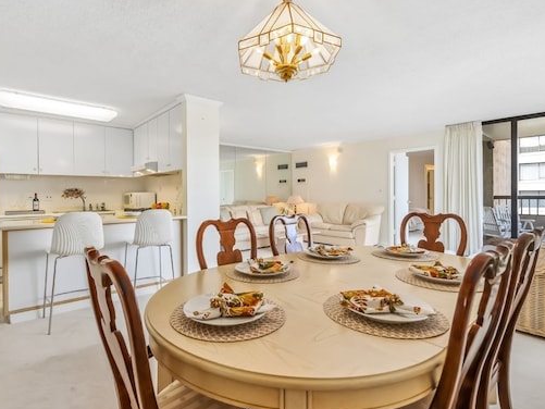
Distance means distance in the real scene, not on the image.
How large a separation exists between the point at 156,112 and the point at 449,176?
192 inches

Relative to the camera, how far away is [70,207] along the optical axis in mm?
4650

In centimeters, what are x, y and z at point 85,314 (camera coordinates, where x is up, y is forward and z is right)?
(-102, 276, -173)

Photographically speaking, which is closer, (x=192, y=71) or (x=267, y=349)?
(x=267, y=349)

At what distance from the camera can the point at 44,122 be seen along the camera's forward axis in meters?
4.05

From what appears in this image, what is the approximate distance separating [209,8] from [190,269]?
254cm

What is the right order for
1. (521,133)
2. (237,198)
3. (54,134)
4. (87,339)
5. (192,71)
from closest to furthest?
(87,339) → (192,71) → (54,134) → (521,133) → (237,198)

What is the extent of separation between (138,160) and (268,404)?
4641mm

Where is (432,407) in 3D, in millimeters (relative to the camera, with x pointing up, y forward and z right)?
(-495, 795, 387)

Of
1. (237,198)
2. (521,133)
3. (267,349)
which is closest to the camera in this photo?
(267,349)

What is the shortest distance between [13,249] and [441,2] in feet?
12.2

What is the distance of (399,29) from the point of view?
214 cm

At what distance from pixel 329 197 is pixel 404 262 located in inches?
223

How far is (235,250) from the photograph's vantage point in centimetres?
195

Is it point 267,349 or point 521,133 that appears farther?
point 521,133

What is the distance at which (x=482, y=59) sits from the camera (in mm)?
2670

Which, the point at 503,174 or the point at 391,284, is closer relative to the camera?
the point at 391,284

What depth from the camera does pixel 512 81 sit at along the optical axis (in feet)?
10.7

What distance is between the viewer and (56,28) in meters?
1.95

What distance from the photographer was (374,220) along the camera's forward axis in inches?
246

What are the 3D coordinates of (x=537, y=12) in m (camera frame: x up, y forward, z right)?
(1.20, 2.00, 1.64)

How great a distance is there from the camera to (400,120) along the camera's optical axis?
4.87 m

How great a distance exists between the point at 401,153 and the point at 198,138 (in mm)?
4711
